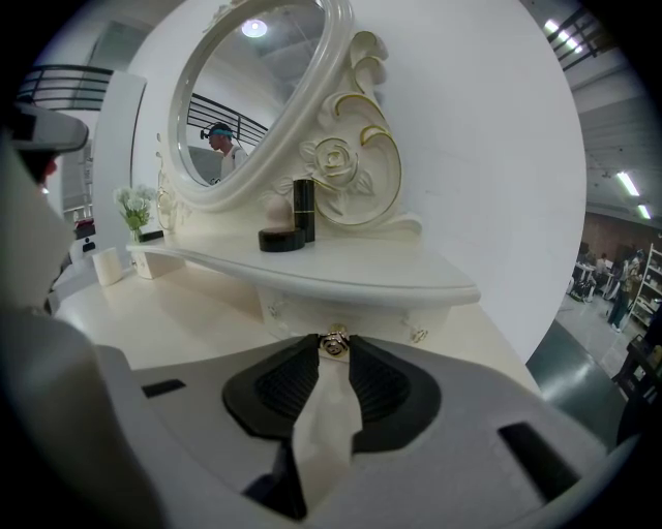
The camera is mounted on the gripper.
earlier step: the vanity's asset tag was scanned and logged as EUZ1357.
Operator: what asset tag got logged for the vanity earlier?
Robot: the vanity's asset tag was logged as EUZ1357.
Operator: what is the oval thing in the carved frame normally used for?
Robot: looking at your reflection
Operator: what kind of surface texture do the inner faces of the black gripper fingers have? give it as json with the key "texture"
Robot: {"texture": "ribbed"}
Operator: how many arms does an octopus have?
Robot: an octopus has eight arms.
Operator: So how far is the point at (219, 219) from the round black compact seen at (281, 240) (cm)?
Robot: Approx. 22.9 centimeters.
Operator: Distance from camera to the black tube seen at (302, 211) minus distance to the point at (288, 244): what is it (cm)?
Robot: Approx. 2.9 centimeters.
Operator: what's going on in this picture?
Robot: a gripper is reaching toward a knob on a small drawer of an ornate white vanity, which has an oval mirror, some black cosmetic containers and white flowers on it.
